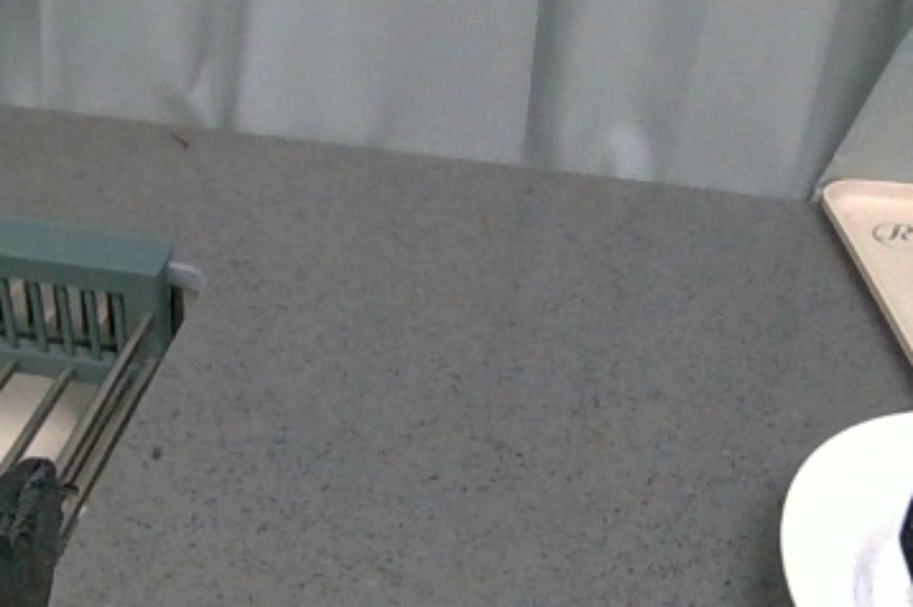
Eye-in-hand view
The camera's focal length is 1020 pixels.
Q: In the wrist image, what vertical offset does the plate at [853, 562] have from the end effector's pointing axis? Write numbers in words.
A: down: twenty-two centimetres
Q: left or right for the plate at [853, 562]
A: right
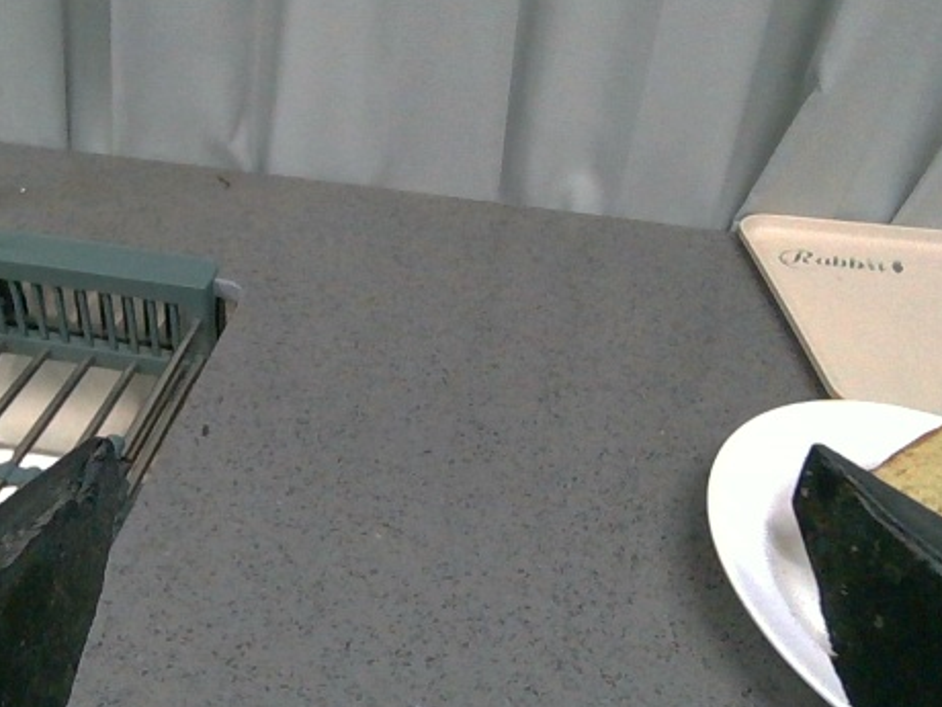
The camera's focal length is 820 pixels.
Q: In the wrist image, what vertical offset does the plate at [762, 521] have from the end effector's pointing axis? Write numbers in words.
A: down: twenty-two centimetres
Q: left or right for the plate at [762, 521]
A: right
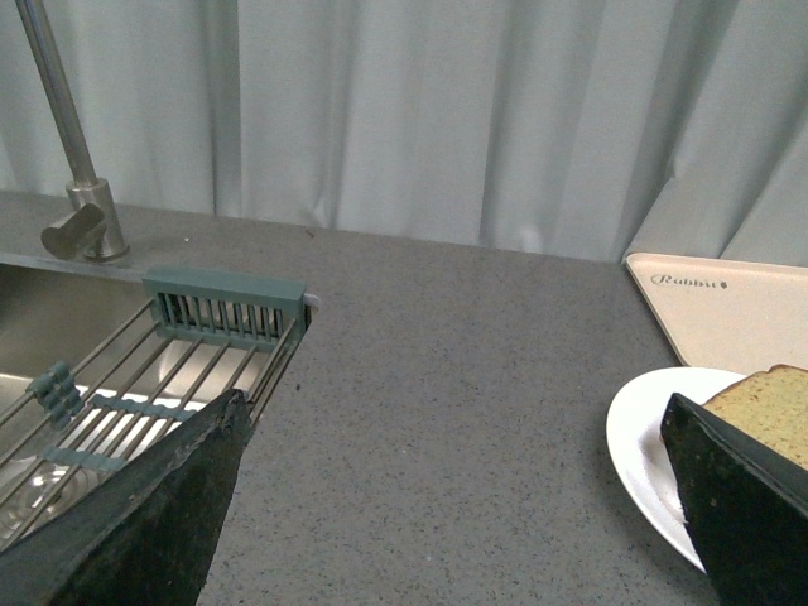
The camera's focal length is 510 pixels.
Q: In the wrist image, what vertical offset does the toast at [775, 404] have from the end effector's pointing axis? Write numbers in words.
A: down: eighteen centimetres
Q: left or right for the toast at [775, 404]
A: right
